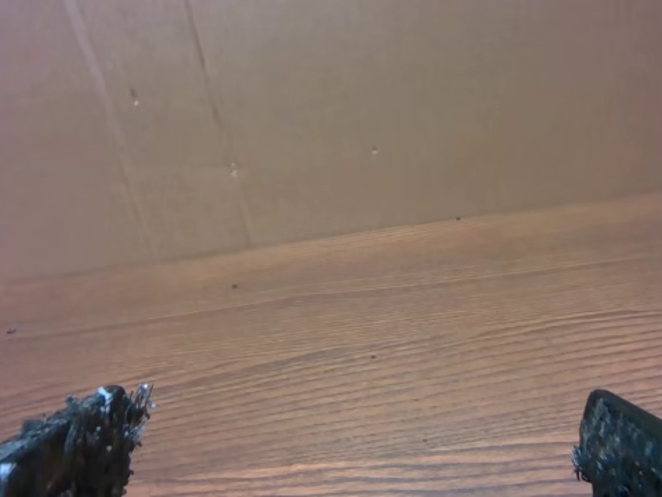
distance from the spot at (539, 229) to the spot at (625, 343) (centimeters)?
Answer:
22.6 cm
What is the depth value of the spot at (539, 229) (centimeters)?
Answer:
Its depth is about 54.4 cm.
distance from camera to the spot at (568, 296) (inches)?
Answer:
The depth is 16.2 in.
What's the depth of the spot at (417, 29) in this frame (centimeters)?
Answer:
About 52.4 cm.
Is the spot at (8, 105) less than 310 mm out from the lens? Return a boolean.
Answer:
False
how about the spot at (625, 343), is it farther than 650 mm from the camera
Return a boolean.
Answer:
False
